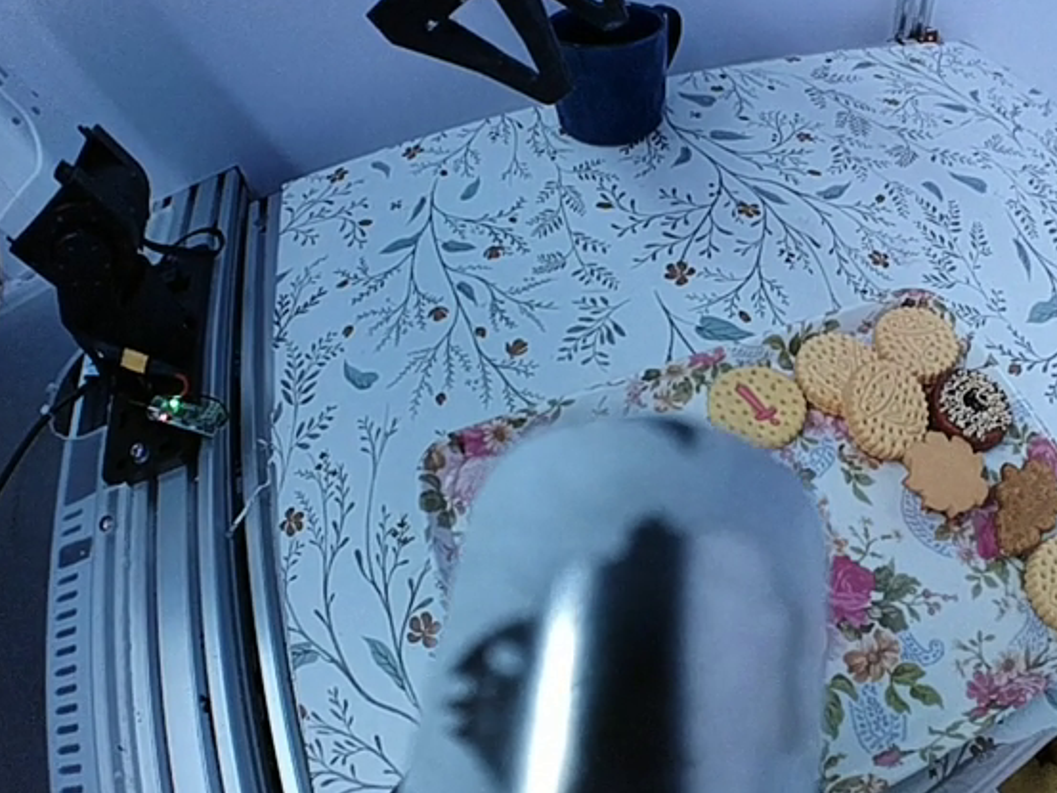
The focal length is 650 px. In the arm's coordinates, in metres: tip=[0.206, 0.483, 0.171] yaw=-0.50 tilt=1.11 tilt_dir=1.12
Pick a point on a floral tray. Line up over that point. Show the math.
Floral tray: pixel (939, 646)
Going straight down, the gripper lands at: (637, 775)
Error right in the picture ≈ 0.129 m
Error up in the picture ≈ 0.039 m
Picture right, in the arm's axes = (cos(yaw), sin(yaw)) = (cos(-0.50), sin(-0.50)) = (0.878, -0.479)
Picture up, in the arm's axes = (-sin(yaw), cos(yaw)) = (0.479, 0.878)
Move = error right · picture right + error up · picture up = 0.129 · (0.878, -0.479) + 0.039 · (0.479, 0.878) = (0.132, -0.028) m
New position = tip + move = (0.206, 0.483) + (0.132, -0.028) = (0.338, 0.455) m
Length of the move = √(0.132² + (-0.028)²) = 0.135 m
Lined up before the move (within 0.02 m)? 0.135 ≥ 0.02, so no
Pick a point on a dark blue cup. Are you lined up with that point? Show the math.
Dark blue cup: pixel (616, 102)
Going straight down, the gripper lands at: (637, 775)
Error right in the picture ≈ 0.009 m (as if seen from straight overhead; perspective puts the point's pixel left of the landing spot)
Error up in the picture ≈ 0.399 m
Picture right, in the arm's axes = (cos(yaw), sin(yaw)) = (cos(-0.50), sin(-0.50)) = (0.878, -0.479)
Picture up, in the arm's axes = (-sin(yaw), cos(yaw)) = (0.479, 0.878)
Move = error right · picture right + error up · picture up = 0.009 · (0.878, -0.479) + 0.399 · (0.479, 0.878) = (0.199, 0.346) m
New position = tip + move = (0.206, 0.483) + (0.199, 0.346) = (0.405, 0.829) m
Length of the move = √(0.199² + 0.346²) = 0.399 m
Lined up (within 0.02 m)? 0.399 ≥ 0.02, so no
